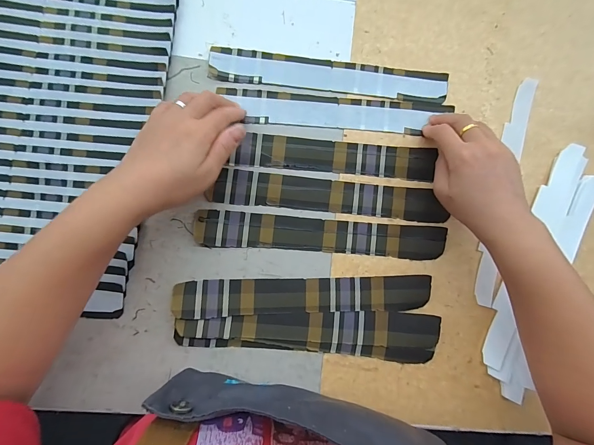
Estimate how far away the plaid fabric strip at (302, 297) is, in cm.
31.6
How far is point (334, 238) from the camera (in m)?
0.33
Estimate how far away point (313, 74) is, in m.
0.34
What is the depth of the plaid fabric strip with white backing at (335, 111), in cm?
34.1
